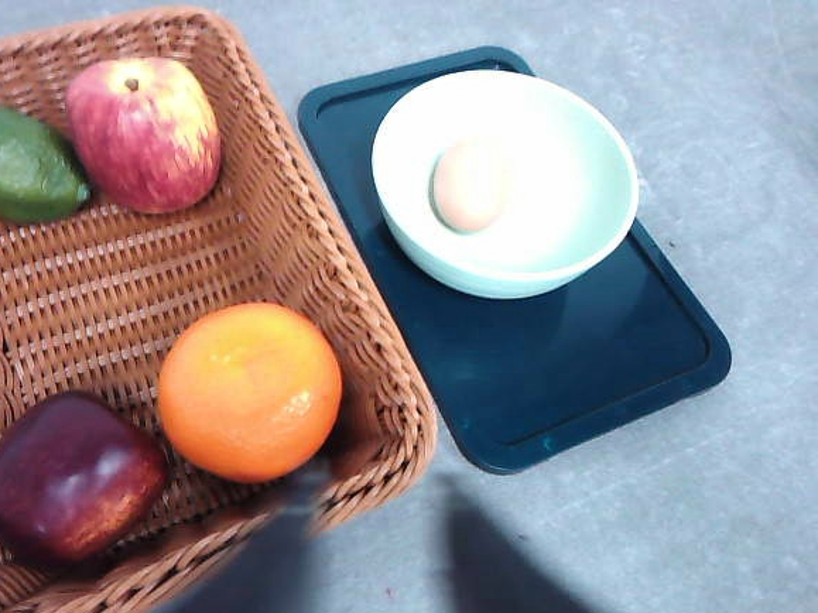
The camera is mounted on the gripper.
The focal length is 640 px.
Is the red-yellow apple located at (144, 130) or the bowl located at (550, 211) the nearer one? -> The red-yellow apple is closer to the camera.
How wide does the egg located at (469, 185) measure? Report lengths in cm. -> roughly 4.6 cm
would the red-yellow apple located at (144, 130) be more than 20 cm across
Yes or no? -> No.
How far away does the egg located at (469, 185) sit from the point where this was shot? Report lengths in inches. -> 14.9 in.
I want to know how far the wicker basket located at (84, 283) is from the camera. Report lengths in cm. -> Close to 33.3 cm.
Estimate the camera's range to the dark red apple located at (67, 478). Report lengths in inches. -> The dark red apple located at (67, 478) sits about 9.1 in away.
